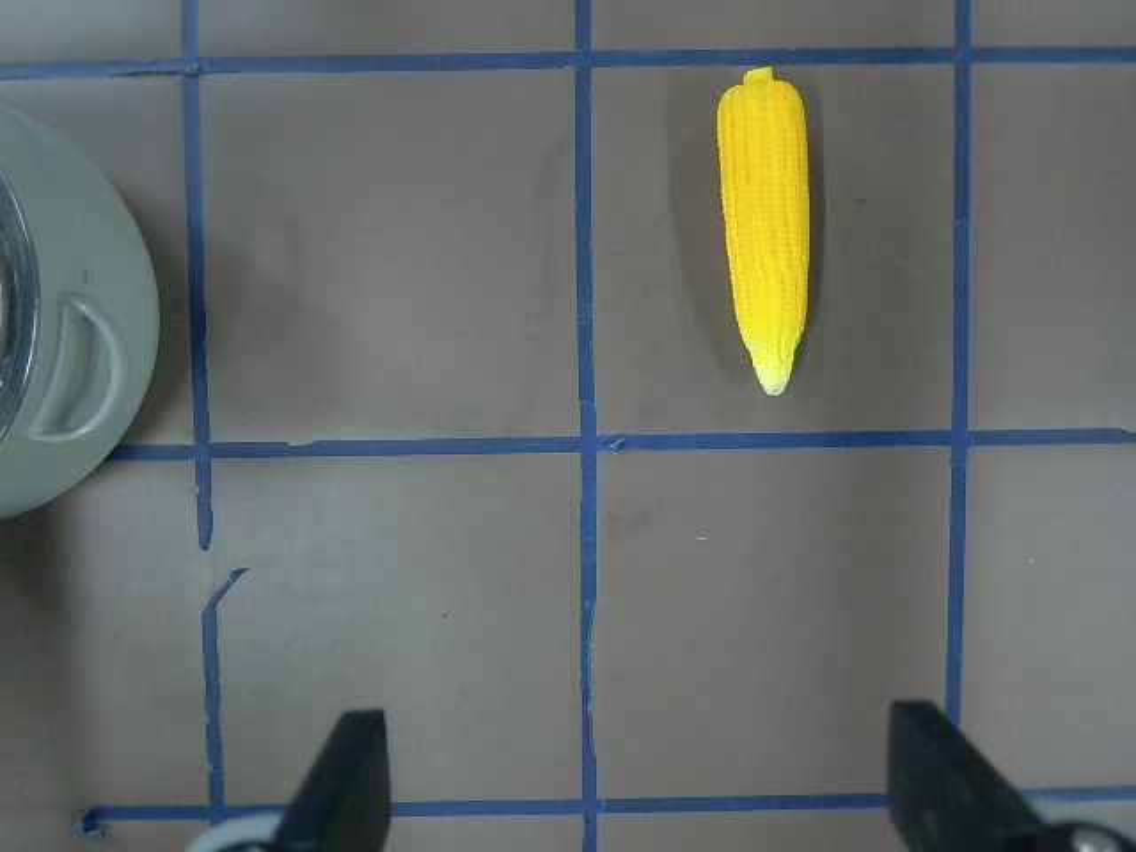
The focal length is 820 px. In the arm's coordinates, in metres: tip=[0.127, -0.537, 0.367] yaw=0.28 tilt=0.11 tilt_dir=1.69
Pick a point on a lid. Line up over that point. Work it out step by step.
Lid: at (18, 258)
Spot straight below the gripper: (587, 518)
Error right in the image ≈ -0.265 m
Error up in the image ≈ 0.145 m
Image right, in the arm's axes = (cos(yaw), sin(yaw)) = (cos(0.28), sin(0.28)) = (0.961, 0.276)
Image up, in the arm's axes = (-sin(yaw), cos(yaw)) = (-0.276, 0.961)
Move = error right · image right + error up · image up = -0.265 · (0.961, 0.276) + 0.145 · (-0.276, 0.961) = (-0.295, 0.066) m
Target = tip + move = (0.127, -0.537) + (-0.295, 0.066) = (-0.168, -0.471) m
Distance to move = √((-0.295)² + 0.066²) = 0.302 m
Lined up before moving (within 0.02 m)? 0.302 ≥ 0.02, so no
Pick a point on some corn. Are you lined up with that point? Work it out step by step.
Corn: at (764, 149)
Spot straight below the gripper: (587, 518)
Error right in the image ≈ 0.106 m
Error up in the image ≈ 0.216 m
Image right, in the arm's axes = (cos(yaw), sin(yaw)) = (cos(0.28), sin(0.28)) = (0.961, 0.276)
Image up, in the arm's axes = (-sin(yaw), cos(yaw)) = (-0.276, 0.961)
Move = error right · image right + error up · image up = 0.106 · (0.961, 0.276) + 0.216 · (-0.276, 0.961) = (0.042, 0.237) m
Target = tip + move = (0.127, -0.537) + (0.042, 0.237) = (0.169, -0.300) m
Distance to move = √(0.042² + 0.237²) = 0.241 m
Lined up (within 0.02 m)? 0.241 ≥ 0.02, so no
